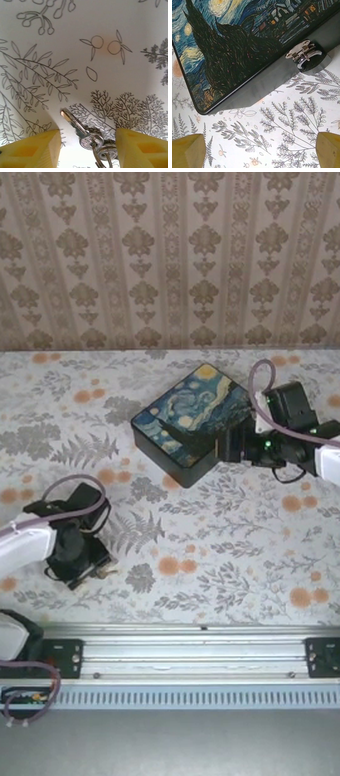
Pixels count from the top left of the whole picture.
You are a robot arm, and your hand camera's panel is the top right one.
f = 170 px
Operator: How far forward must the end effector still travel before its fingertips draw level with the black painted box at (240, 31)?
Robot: 8.6 centimeters
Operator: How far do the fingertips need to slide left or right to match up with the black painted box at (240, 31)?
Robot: Left 1.7 centimeters
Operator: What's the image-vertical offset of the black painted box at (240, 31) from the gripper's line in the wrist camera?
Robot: Up 4.6 centimeters
